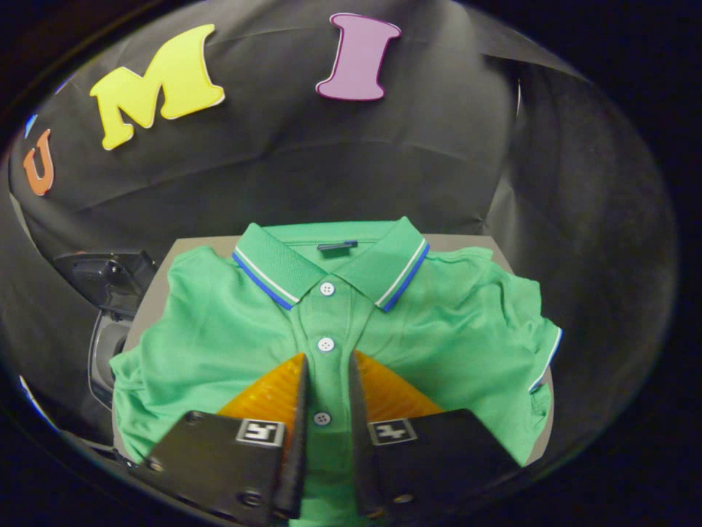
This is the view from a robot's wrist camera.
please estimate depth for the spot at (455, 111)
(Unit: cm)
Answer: 37.3 cm.
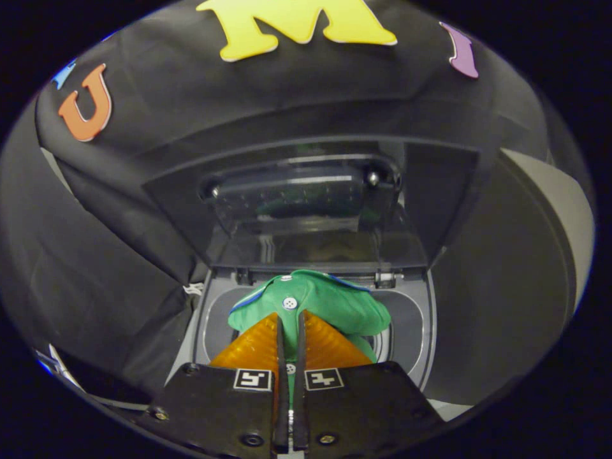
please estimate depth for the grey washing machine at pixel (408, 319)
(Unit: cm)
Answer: 23.4 cm.
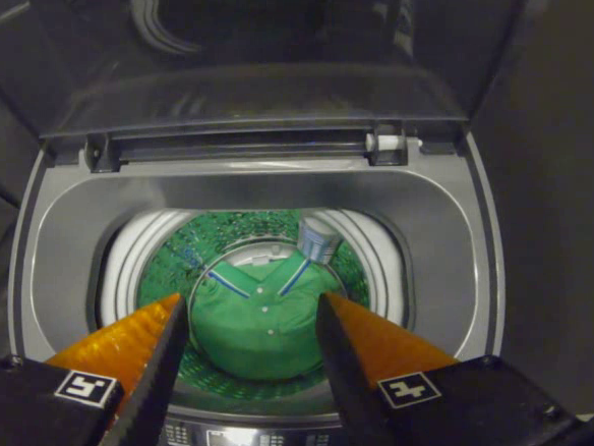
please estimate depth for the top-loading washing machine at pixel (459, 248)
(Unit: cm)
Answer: 19.5 cm.
